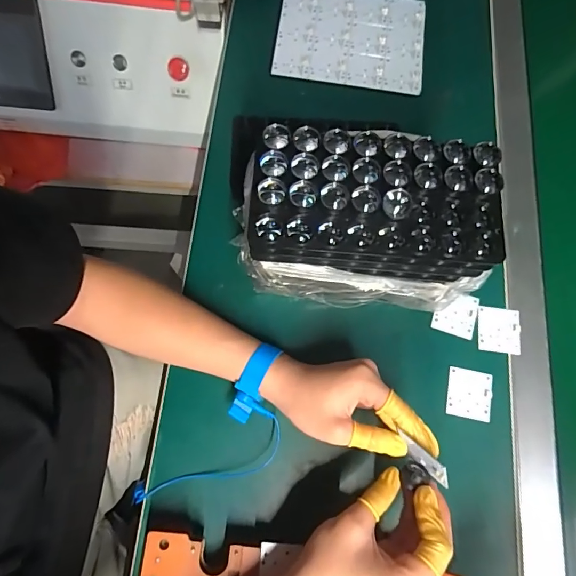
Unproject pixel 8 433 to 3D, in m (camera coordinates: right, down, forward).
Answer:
(-0.240, 0.125, 0.354)

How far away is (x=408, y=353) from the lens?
1.447 ft

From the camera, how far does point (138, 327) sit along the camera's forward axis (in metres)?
0.377

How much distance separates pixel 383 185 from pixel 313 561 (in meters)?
0.278

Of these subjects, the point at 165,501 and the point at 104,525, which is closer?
the point at 165,501

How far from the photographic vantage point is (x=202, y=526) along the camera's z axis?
1.224ft

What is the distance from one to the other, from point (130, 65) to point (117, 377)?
0.447 metres

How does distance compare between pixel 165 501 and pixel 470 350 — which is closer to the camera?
pixel 165 501

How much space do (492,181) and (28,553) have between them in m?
0.514

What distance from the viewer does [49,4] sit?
0.570 m

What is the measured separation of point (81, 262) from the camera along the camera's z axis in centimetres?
37.3

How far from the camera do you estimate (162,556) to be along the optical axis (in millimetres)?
338

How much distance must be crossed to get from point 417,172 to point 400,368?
0.217 m

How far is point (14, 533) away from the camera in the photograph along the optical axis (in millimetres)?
368

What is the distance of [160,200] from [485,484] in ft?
3.508

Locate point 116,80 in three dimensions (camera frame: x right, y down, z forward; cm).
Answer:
(-25.5, -30.9, 61.2)

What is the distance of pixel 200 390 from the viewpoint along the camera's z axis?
15.82 inches

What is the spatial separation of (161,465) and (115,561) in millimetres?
185

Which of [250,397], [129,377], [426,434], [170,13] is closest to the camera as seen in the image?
[426,434]

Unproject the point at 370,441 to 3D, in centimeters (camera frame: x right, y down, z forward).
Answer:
(6.7, 12.3, 33.0)

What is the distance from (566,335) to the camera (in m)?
0.717

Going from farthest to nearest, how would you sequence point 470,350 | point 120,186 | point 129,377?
1. point 120,186
2. point 129,377
3. point 470,350

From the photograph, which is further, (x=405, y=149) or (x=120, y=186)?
(x=120, y=186)
